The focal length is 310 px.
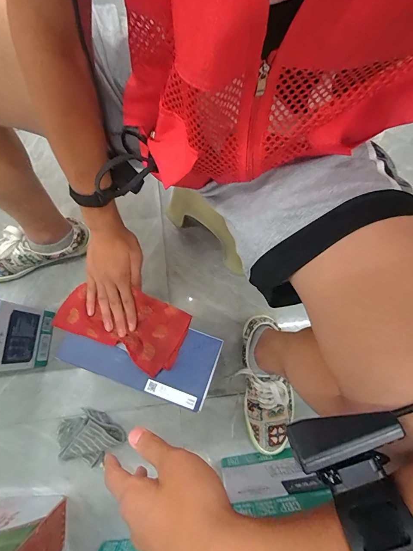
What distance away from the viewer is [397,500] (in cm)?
16.9

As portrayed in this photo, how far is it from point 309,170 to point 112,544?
0.757m

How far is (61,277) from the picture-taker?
75.9 cm

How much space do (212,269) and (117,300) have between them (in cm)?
30.9

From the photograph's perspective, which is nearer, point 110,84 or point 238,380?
point 110,84

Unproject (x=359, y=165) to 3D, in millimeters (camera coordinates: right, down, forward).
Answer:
(180, -129, 357)

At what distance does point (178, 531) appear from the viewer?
193mm

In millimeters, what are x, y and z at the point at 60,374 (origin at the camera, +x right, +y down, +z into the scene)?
(-338, 228, 710)

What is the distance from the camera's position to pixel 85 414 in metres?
0.678

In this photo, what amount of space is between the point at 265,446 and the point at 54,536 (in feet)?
1.480

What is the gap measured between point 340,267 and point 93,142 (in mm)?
336

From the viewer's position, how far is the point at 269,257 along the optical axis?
1.278ft

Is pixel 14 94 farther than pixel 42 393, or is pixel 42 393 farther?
pixel 42 393

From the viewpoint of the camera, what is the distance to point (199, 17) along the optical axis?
0.641ft

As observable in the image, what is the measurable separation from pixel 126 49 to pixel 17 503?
2.804 ft

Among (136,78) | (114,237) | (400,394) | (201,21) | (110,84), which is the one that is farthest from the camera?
(114,237)

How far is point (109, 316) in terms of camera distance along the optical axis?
0.534m

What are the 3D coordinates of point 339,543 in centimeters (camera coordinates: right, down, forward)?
(7.0, 14.0, 16.0)

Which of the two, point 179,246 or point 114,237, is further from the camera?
point 179,246

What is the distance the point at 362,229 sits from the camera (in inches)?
11.99

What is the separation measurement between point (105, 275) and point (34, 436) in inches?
17.64

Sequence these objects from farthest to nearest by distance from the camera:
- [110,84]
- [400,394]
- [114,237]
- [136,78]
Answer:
1. [114,237]
2. [110,84]
3. [136,78]
4. [400,394]

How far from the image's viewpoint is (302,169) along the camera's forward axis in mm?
373
